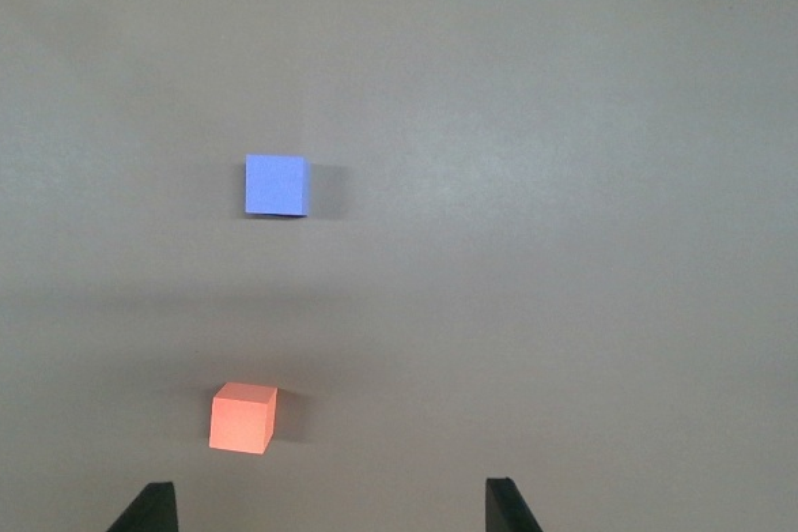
Input: Am I, at my fingertips, closer than 60 centimetres to the purple block at (278, 185)? Reply YES or NO.
Output: YES
Input: Relative to the gripper, how far over to the left or right is the orange block at (244, 419)? Reply in plain English.
Output: Around 12.1 centimetres to the left.
Input: Still short of the orange block at (244, 419) after the jaws advance 90 centimetres straight ahead? Reply YES or NO.
Output: NO
